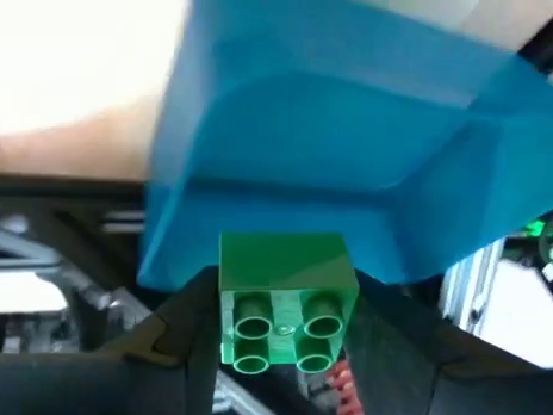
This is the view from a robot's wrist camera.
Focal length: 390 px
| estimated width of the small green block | 0.03 meters |
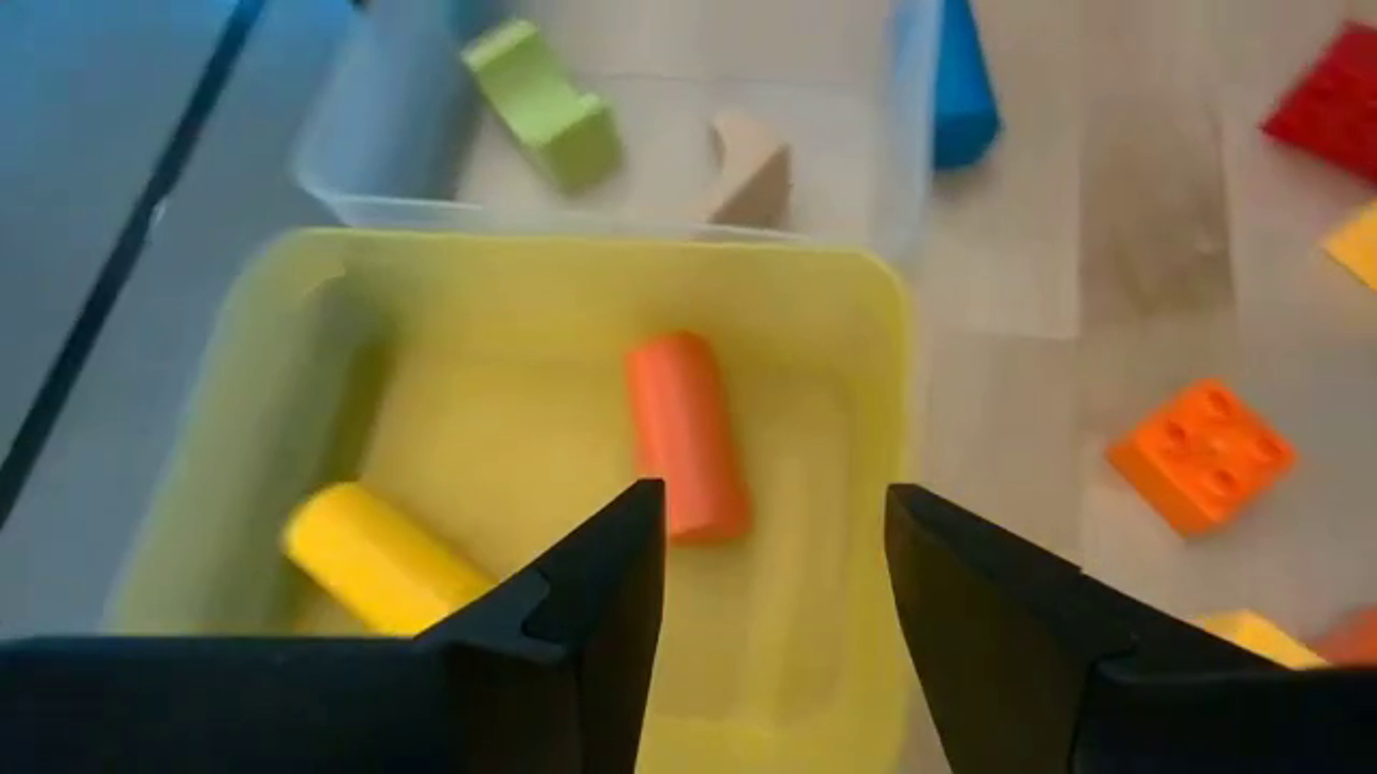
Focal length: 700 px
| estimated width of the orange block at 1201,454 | 0.04 meters |
